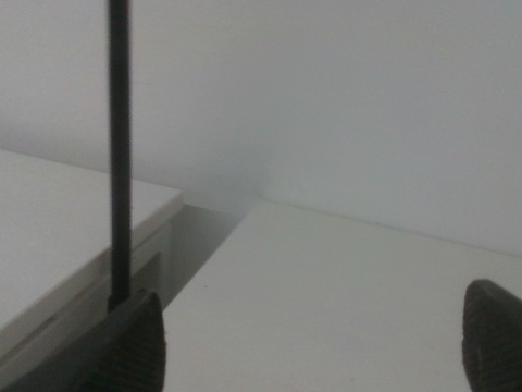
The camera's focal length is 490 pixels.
Input: What about the thin black rod near (119, 152), within 8.6 in of the jaw tips? Return a boolean.
Output: False
